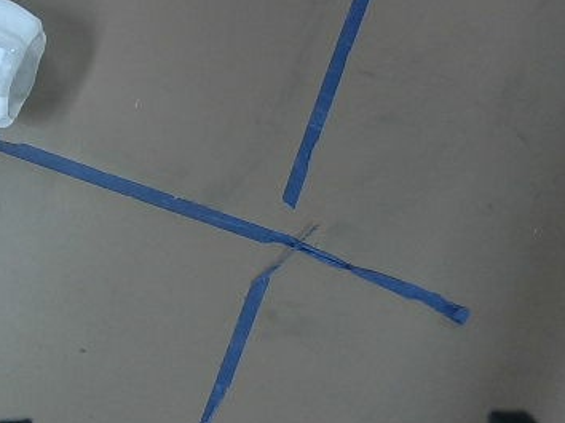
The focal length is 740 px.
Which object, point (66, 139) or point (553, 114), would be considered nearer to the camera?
point (66, 139)

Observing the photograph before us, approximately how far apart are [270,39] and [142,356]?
0.715 ft

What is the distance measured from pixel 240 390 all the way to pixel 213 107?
0.599 ft

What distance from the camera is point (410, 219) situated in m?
0.488

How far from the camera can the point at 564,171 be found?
1.631ft

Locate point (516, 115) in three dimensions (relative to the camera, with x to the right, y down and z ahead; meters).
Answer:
(0.148, -0.062, 0.489)

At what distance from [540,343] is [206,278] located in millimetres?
221

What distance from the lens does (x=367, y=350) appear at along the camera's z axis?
0.494m

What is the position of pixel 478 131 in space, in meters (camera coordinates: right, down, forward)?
(0.124, -0.051, 0.487)

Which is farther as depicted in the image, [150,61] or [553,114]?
[553,114]

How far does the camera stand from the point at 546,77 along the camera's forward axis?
0.489m

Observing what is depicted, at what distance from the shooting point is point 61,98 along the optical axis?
17.71 inches

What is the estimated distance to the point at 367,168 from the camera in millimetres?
480

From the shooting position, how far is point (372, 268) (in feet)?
1.601

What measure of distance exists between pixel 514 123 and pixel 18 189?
1.044ft

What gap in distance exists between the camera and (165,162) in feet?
1.519

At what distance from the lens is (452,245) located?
49.3 cm

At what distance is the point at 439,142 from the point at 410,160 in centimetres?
2.1

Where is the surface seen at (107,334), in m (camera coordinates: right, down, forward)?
(-0.111, 0.079, 0.470)

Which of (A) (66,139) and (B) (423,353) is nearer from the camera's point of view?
(A) (66,139)

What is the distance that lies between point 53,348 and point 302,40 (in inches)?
9.91
